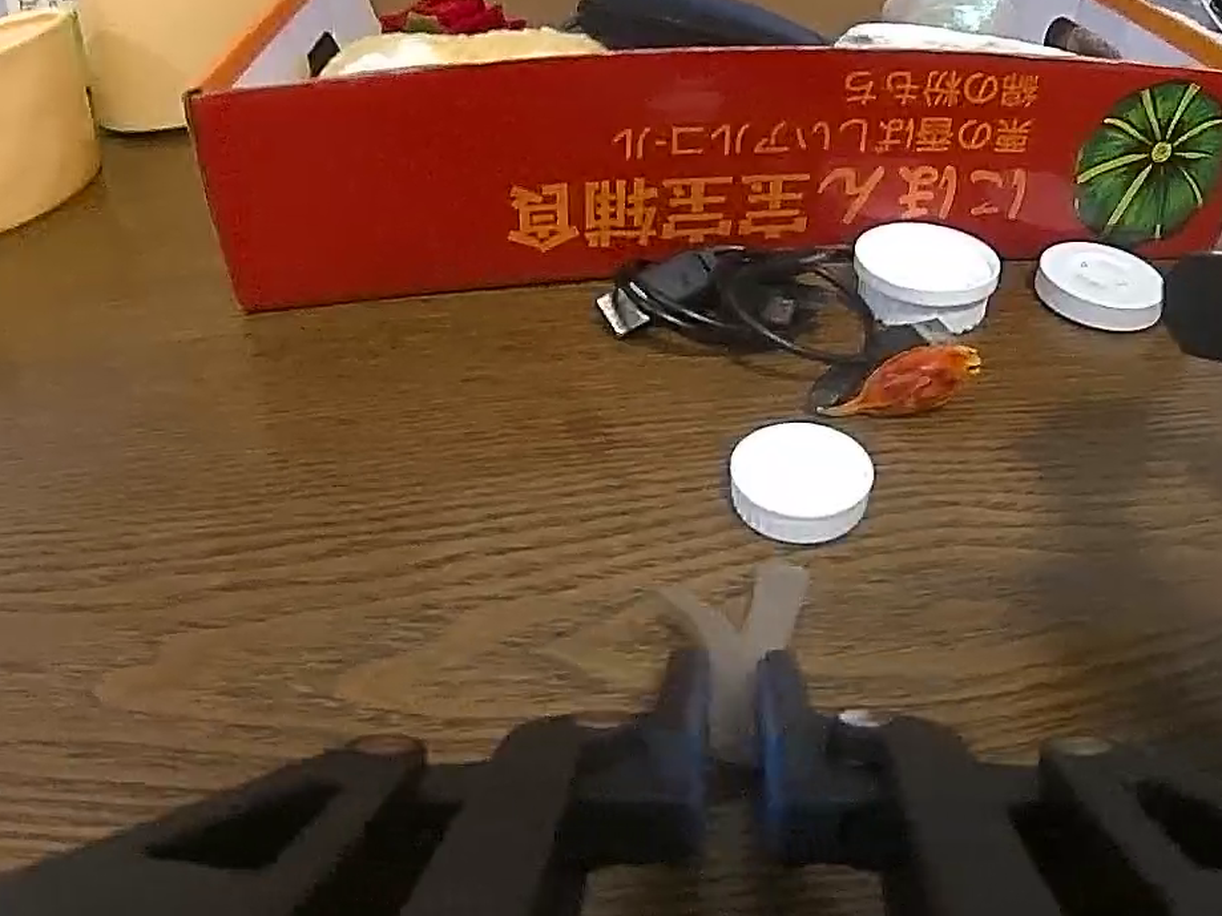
The real width of the white cap seen at (803, 476) is roughly 0.030 metres.
From the viewpoint of this photo, the white cap seen at (803, 476) is 0.209 metres away.
Along the camera's viewing axis, the box seen at (523, 170) is 0.258 metres out.
